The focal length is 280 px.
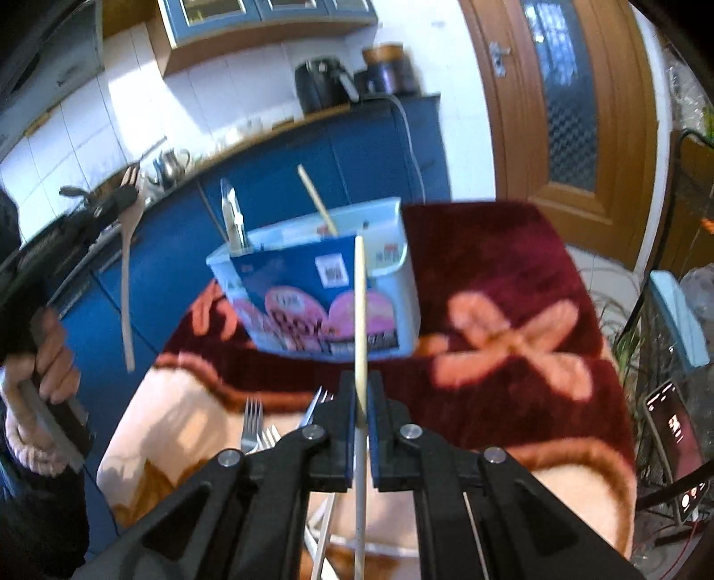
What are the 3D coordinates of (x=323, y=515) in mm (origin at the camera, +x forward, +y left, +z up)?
(153, 24, -146)

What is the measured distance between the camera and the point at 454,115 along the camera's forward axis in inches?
43.81

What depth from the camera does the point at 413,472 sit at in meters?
0.07

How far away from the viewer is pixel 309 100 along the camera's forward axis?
3.138 feet

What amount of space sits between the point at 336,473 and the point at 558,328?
0.26 metres

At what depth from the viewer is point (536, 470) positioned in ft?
0.44

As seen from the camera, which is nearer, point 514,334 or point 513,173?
point 514,334

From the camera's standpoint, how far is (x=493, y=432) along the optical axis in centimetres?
16.6

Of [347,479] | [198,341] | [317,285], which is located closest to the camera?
[347,479]

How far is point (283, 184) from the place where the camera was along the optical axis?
0.78 metres

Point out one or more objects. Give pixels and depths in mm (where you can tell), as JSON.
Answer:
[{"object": "pale chopstick", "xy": [359, 308], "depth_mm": 124}, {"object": "pale blue utensil holder", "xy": [402, 286], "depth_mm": 206}, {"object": "phone", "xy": [674, 428]}, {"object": "metal utensil", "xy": [232, 219], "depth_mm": 267}]

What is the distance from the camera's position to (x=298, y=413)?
22.3 cm

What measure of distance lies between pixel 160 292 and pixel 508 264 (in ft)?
2.65

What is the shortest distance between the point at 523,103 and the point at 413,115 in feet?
1.80

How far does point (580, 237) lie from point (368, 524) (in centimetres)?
151.4

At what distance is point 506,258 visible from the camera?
11.57 inches

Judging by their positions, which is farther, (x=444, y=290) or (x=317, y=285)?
(x=444, y=290)

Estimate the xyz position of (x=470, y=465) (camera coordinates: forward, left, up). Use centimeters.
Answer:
(6.6, -3.3, -4.6)
